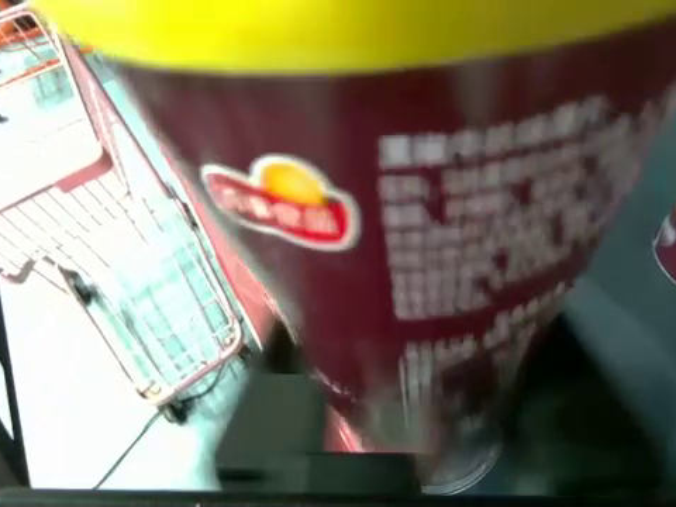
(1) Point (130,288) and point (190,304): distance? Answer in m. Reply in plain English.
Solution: Between point (130,288) and point (190,304), the distance is 0.2 m.
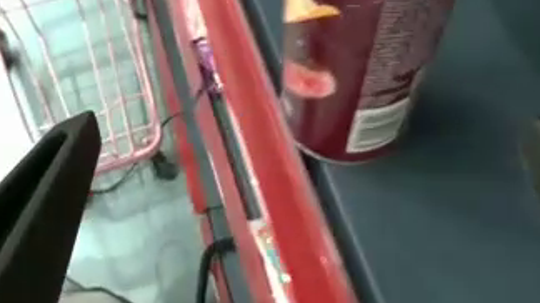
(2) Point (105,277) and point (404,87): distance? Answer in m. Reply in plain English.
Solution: Between point (105,277) and point (404,87), the distance is 1.1 m.
